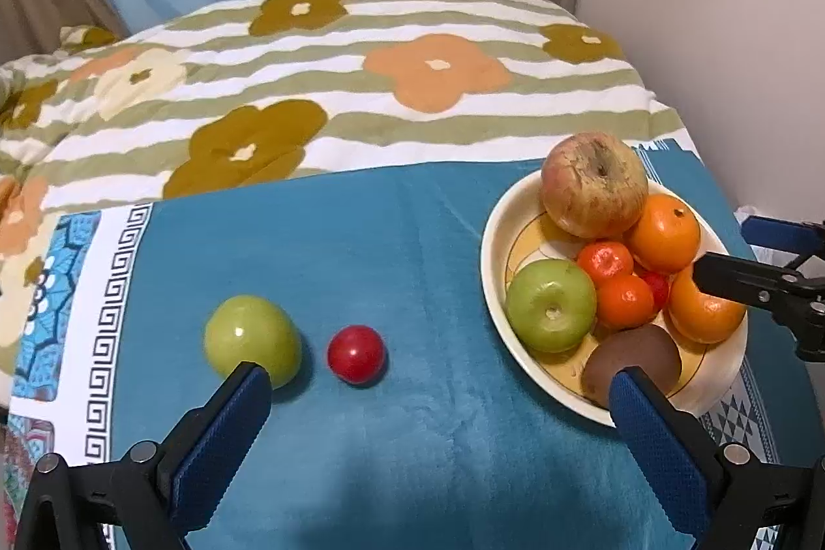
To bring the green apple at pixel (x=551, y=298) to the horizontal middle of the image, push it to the left.
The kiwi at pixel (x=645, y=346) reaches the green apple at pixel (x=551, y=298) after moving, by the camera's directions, 5.7cm left, 2.8cm up and 0.3cm forward.
